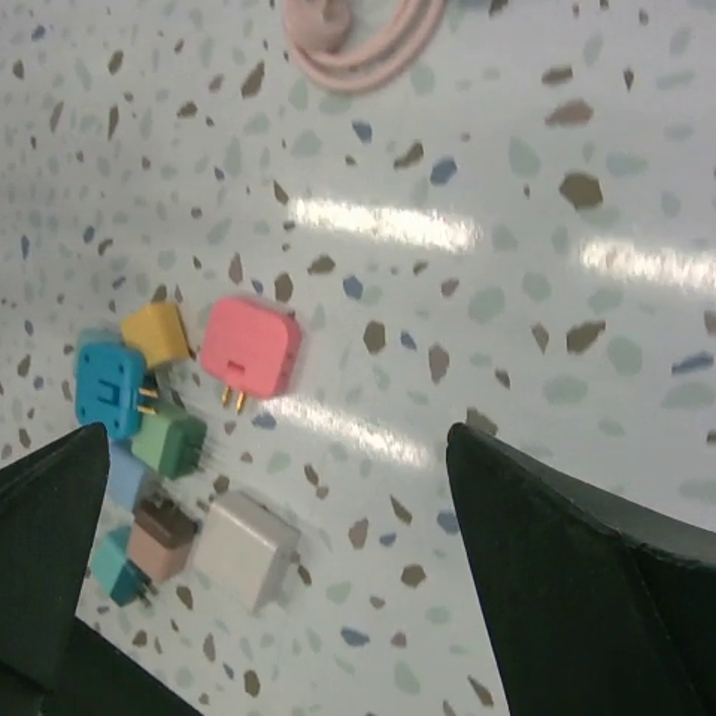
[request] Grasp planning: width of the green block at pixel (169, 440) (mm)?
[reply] approximately 45 millimetres
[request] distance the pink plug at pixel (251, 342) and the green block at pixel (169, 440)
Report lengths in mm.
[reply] approximately 93 millimetres
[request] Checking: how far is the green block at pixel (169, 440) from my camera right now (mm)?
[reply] approximately 405 millimetres
